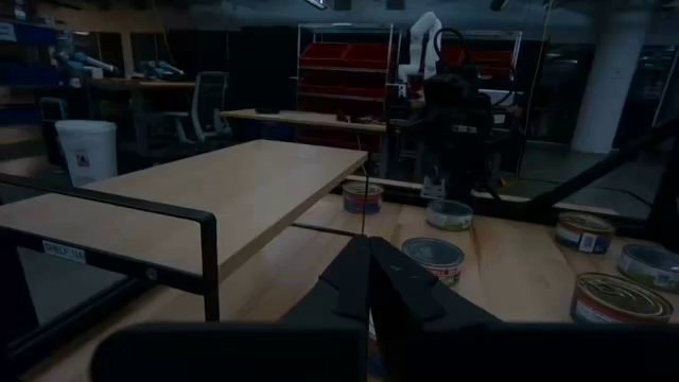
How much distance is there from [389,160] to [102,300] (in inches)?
122.31

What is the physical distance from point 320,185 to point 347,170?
3.35 inches

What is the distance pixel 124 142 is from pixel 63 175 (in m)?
0.652

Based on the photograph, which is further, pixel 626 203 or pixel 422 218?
pixel 626 203

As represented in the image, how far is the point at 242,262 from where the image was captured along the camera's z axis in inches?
8.70

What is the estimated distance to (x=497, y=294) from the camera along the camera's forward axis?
0.440 meters

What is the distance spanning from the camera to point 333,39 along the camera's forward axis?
3874mm

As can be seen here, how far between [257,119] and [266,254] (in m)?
2.683

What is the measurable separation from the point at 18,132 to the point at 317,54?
292.8 cm

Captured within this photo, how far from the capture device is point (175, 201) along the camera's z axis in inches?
11.40

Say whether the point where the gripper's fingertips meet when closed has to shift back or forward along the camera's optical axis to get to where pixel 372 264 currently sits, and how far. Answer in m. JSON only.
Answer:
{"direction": "back", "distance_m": 0.023}

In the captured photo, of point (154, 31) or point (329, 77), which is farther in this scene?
point (154, 31)

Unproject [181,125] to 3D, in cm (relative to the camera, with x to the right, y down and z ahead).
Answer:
(-141.9, -60.7, 303.9)

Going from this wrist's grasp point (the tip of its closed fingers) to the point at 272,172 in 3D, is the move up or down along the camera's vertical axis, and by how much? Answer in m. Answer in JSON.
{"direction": "up", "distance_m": 0.044}

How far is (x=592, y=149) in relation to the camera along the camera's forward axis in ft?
12.972

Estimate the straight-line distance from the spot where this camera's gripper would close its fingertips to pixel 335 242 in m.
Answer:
0.452

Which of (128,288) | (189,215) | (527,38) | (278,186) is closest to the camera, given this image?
(189,215)

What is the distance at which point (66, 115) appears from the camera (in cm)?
312.2

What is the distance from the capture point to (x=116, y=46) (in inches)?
155.86

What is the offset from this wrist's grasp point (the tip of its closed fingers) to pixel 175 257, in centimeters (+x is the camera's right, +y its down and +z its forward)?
(-10.8, 1.8, 9.3)

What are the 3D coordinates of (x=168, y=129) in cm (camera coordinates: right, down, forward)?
(-157.3, -58.1, 310.0)

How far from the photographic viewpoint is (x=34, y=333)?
309mm

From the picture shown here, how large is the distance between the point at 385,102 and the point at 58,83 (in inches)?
121.80

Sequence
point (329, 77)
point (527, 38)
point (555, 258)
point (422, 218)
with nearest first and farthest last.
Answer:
point (555, 258)
point (422, 218)
point (329, 77)
point (527, 38)

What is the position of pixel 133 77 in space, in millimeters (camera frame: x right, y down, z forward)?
(-1940, -1080, 3170)

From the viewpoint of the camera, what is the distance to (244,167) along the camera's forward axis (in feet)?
1.340

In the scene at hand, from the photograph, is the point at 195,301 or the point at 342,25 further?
the point at 342,25
